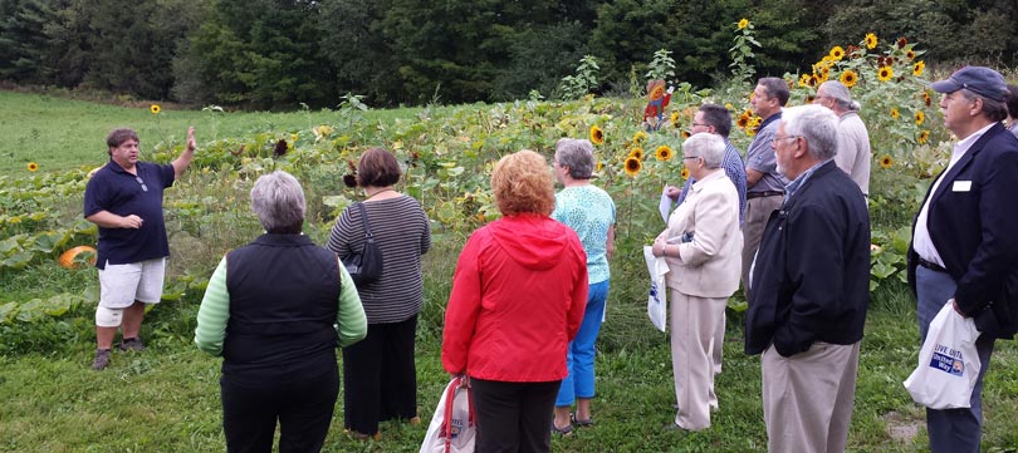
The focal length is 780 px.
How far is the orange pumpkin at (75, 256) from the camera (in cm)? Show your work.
Endpoints: (58, 261), (96, 251)
Physical size ≈ 37.6 cm
Size in pixels = √((96 − 58)² + (261 − 251)²) = 39 px
Distance = focal length × physical size ÷ size in pixels = 780 × 37.6 ÷ 39 = 752.0 cm
